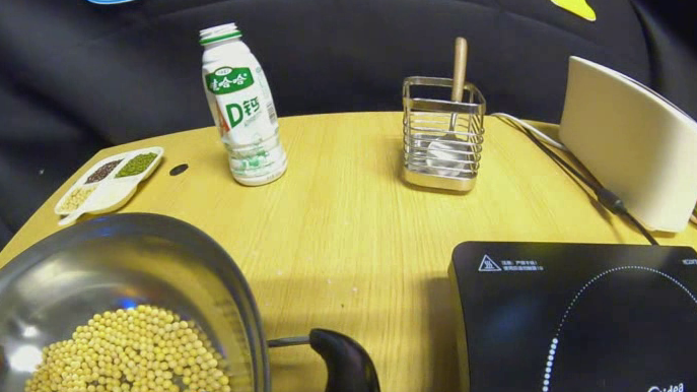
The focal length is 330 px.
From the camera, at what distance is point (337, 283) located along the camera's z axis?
238 millimetres

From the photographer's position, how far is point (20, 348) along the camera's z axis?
13.0cm

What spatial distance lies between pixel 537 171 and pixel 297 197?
30.4cm

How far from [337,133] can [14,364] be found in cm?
49.8

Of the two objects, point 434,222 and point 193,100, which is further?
point 193,100

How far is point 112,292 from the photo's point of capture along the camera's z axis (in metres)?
0.19

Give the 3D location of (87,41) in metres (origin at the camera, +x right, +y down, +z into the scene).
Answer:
(-0.479, -0.405, 0.433)

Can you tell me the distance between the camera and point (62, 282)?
174mm

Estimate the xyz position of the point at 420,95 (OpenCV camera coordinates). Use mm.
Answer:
(158, -240, 647)

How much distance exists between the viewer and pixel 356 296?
0.746 ft

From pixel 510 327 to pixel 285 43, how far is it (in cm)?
62.7

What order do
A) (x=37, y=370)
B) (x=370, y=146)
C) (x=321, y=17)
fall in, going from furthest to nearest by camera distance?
(x=321, y=17) → (x=370, y=146) → (x=37, y=370)

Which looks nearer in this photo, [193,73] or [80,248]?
[80,248]

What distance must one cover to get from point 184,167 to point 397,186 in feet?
1.01

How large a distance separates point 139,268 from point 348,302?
6.14 inches

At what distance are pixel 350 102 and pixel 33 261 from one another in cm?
62.0

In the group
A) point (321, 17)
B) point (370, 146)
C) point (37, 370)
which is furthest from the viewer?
point (321, 17)

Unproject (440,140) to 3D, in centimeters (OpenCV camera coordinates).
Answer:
(9.4, -6.5, 31.4)

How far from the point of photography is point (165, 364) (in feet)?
0.50

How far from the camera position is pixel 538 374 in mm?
118

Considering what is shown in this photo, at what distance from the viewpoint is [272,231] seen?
296 mm

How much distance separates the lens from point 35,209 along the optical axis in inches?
21.62

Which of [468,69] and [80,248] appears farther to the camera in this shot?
[468,69]
